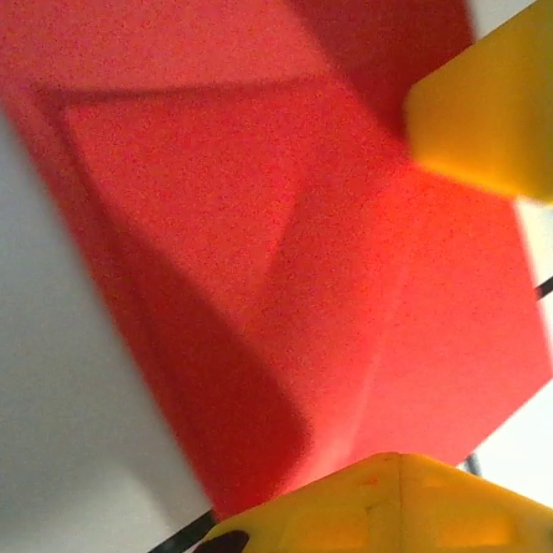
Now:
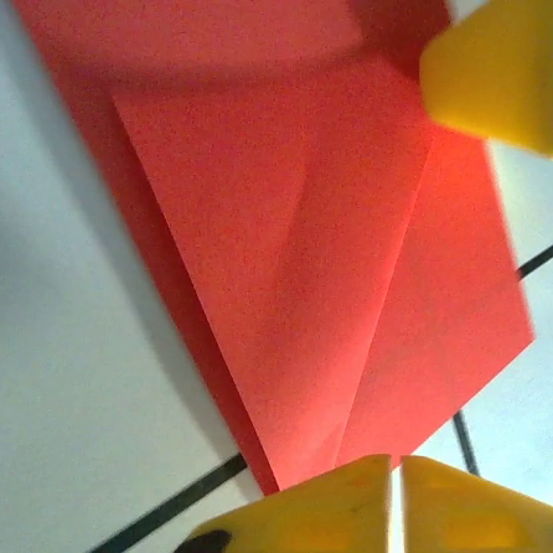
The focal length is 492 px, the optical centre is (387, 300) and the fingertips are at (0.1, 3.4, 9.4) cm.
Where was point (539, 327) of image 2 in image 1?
out of view
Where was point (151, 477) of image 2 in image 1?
[99, 547]
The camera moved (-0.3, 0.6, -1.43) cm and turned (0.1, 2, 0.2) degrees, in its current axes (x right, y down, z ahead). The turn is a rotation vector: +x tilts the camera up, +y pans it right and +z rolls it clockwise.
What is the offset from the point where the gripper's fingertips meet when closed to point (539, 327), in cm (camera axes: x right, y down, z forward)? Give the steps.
Same point in image 1: out of view, so can't triangulate
Depth ≈ 16.4 cm
Right of the camera = (x - centre x) * depth / focal length = (539 - 387) * 16.4 / 492 = 5.1 cm
Down from the camera = (y - centre y) * depth / focal length = (327 - 300) * 16.4 / 492 = 0.9 cm
From the fingertips = (right, down, depth) - fingertips = (5.1, 0.9, 16.4) - (0.1, 3.4, 9.4) = (5.0, -2.5, 7.0) cm
If I closed now, would that point be between the fingertips? no
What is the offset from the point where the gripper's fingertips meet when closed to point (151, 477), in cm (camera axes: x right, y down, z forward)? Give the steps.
Same point in image 1: (99, 547)
Lens distortion: small
With the camera's turn undone = (99, 547) rotated by (-0.1, -2, -0.2) degrees = (76, 554)
Parallax in y = 554 - 477 = 77 px
Pixels from centre = 554 - 300 = 254 px
Depth = (focal length * move down - pixels from centre * move ahead) / parallax = (492 * 0.6 - 254 * (-1.43)) / 77 = (295.2 - (-363.22)) / 77 = 658.42 / 77 = 8.6 cm
Right of the camera = (x - centre x) * depth / focal length = (151 - 387) * 8.6 / 492 = -4.1 cm
Down from the camera = (y - centre y) * depth / focal length = (477 - 300) * 8.6 / 492 = 3.1 cm
From the fingertips = (right, down, depth) - fingertips = (-4.1, 3.1, 8.6) - (0.1, 3.4, 9.4) = (-4.2, -0.3, -0.8) cm
If I closed now, would that point be between the fingertips? maybe
